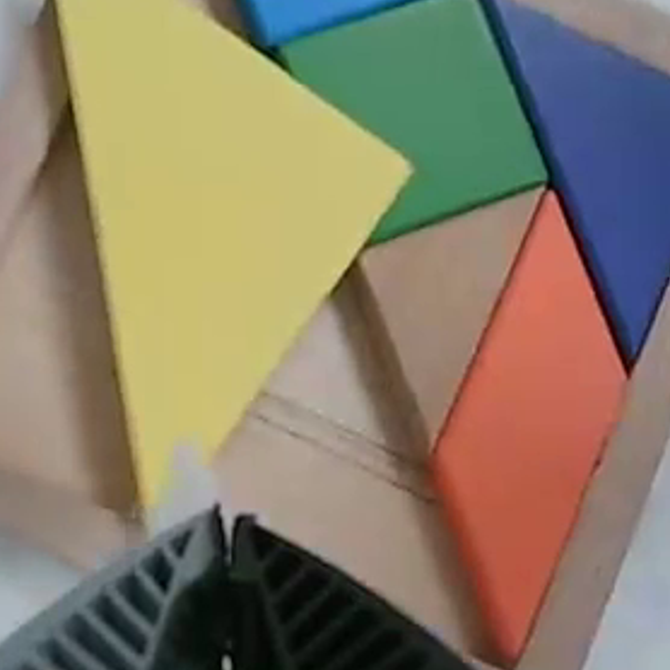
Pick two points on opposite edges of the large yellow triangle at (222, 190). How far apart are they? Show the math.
Real size ≈ 4.9 cm
Edges: (90, 213), (404, 159)
Apparent size = sqrt((404 - 90)^2 + (213 - 159)^2) = 319 px
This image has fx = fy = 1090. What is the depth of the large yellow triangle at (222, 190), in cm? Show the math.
Depth = focal length * real size / apparent size = 1090 * 4.9 / 319 = 16.7 cm
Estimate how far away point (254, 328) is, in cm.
16.3
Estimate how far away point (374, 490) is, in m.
0.173
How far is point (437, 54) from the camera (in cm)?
17.6
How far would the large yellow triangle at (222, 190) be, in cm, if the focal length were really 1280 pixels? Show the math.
Depth = focal length * real size / apparent size = 1280 * 4.9 / 319 = 19.7 cm
